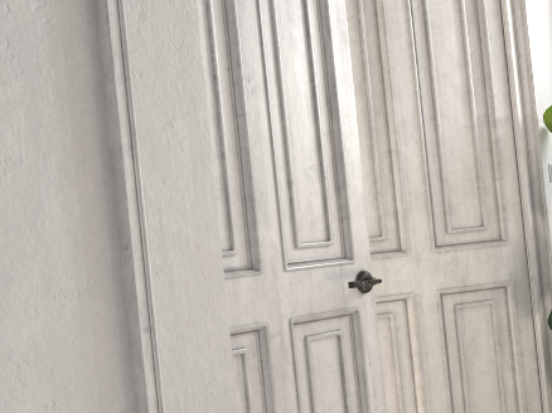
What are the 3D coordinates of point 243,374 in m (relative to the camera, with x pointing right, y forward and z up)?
(-0.10, 3.49, -0.53)

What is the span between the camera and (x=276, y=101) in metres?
3.75

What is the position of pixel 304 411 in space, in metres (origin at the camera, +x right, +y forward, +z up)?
(0.09, 3.69, -0.68)

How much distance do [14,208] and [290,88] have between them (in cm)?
127

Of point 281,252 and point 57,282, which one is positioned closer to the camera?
point 57,282

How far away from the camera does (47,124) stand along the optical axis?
2.96m

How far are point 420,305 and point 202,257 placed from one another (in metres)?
1.50

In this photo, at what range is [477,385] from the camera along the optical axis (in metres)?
4.69

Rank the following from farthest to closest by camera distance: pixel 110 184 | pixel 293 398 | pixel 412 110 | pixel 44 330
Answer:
1. pixel 412 110
2. pixel 293 398
3. pixel 110 184
4. pixel 44 330

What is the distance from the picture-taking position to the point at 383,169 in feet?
15.0

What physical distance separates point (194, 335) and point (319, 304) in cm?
62

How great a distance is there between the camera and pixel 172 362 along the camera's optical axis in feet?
10.5

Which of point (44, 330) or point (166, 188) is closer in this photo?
point (44, 330)

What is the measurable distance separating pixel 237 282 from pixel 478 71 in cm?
184

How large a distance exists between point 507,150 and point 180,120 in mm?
1947

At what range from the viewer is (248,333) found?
3519 mm

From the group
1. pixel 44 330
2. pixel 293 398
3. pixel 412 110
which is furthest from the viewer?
pixel 412 110

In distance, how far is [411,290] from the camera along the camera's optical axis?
4.57 meters

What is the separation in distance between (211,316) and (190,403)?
10.7 inches

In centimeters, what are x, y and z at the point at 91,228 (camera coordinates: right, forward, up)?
(-51, 303, -6)

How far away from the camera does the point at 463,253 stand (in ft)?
15.4

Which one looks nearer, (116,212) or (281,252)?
(116,212)

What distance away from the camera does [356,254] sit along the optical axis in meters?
3.96
